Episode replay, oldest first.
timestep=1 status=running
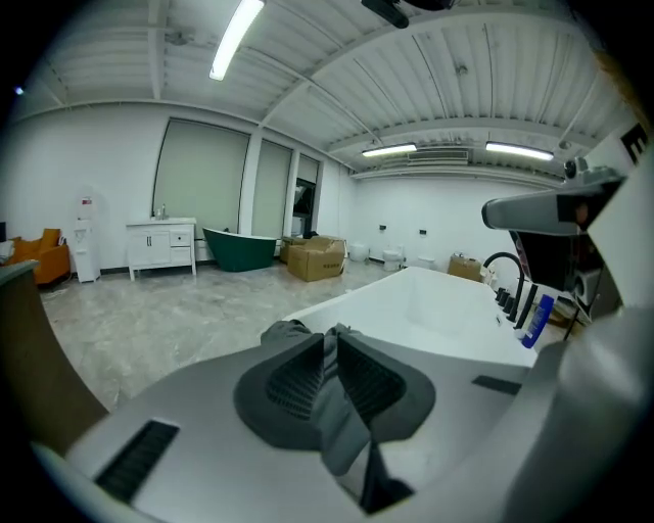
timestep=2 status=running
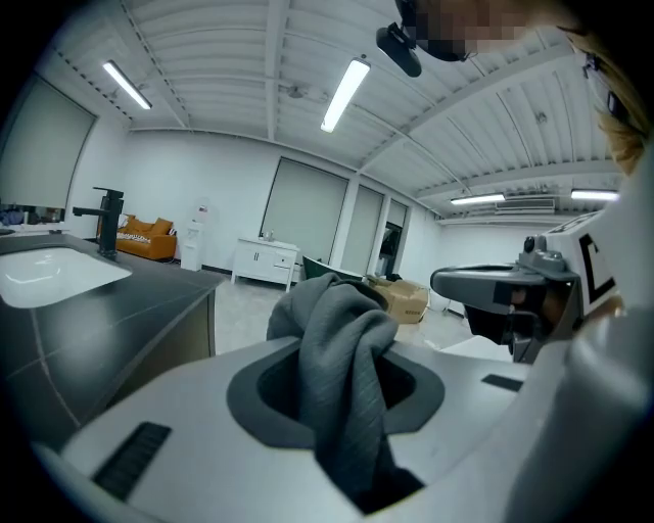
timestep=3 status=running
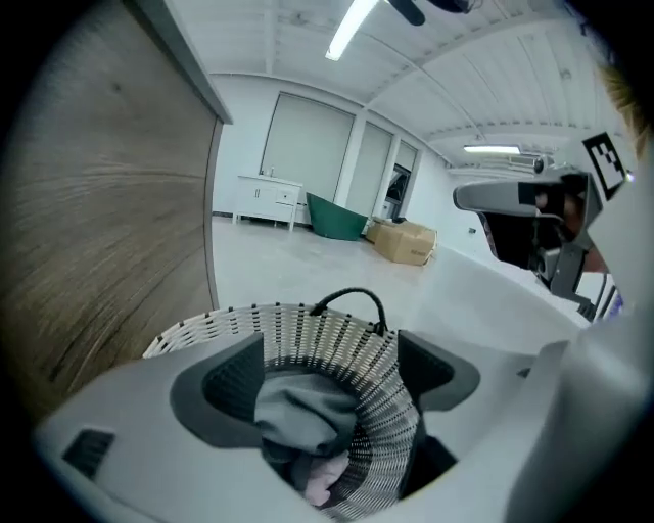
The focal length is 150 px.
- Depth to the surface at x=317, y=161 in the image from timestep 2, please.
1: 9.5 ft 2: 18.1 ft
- 1
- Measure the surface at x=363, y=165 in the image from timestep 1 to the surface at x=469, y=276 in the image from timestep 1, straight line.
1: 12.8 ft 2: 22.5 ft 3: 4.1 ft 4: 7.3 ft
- 1
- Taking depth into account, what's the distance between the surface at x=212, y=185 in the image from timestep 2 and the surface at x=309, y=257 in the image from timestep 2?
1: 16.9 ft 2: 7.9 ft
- 2
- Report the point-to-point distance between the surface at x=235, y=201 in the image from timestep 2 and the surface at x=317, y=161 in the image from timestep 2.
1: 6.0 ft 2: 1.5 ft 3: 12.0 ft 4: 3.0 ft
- 1
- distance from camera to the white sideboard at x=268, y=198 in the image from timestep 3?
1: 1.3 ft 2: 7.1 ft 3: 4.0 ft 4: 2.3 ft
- 2
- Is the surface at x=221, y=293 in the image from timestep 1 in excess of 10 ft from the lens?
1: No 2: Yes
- 1
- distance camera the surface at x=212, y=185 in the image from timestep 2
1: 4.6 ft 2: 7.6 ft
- 2
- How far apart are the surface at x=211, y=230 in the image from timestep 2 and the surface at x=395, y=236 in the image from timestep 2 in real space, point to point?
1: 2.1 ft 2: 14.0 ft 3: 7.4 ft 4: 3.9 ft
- 2
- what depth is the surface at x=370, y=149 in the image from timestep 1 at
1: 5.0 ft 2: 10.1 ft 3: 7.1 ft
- 2
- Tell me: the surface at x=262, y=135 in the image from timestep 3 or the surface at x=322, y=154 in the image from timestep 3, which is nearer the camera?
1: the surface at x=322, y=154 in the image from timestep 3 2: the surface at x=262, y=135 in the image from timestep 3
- 2
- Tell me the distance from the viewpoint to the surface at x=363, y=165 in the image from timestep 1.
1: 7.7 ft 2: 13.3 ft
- 2
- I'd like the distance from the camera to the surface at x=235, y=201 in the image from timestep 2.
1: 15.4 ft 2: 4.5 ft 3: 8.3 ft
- 3
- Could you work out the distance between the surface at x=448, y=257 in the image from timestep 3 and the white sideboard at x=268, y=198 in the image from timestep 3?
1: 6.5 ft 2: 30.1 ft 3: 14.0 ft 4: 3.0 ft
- 3
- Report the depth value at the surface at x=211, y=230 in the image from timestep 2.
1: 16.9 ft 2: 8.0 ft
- 2
